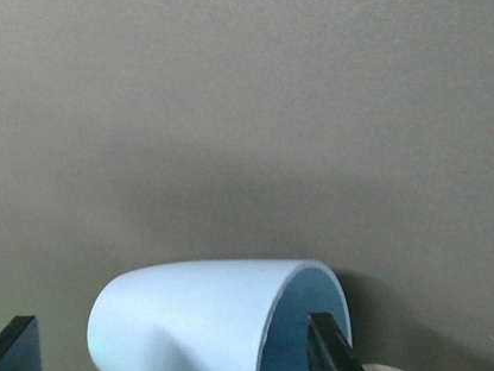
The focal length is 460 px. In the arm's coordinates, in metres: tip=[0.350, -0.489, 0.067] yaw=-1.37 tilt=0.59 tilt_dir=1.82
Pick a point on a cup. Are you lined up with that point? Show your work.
Cup: pixel (188, 350)
Going straight down, the gripper lands at: (176, 344)
Gap right in the image ~ 0.006 m
Gap up in the image ~ -0.001 m
Image right, in the arm's axes = (cos(yaw), sin(yaw)) = (cos(-1.37), sin(-1.37)) = (0.199, -0.980)
Image up, in the arm's axes = (-sin(yaw), cos(yaw)) = (0.980, 0.199)
Move = gap right * image right + gap up * image up = 0.006 * (0.199, -0.980) + (-0.001) * (0.980, 0.199) = (0.000, -0.006) m
New position = tip + move = (0.350, -0.489) + (0.000, -0.006) = (0.350, -0.495) m
Length of the move = sqrt(0.000**2 + (-0.006)**2) = 0.006 m
Lined up (within 0.02 m)? 0.006 < 0.02, so yes
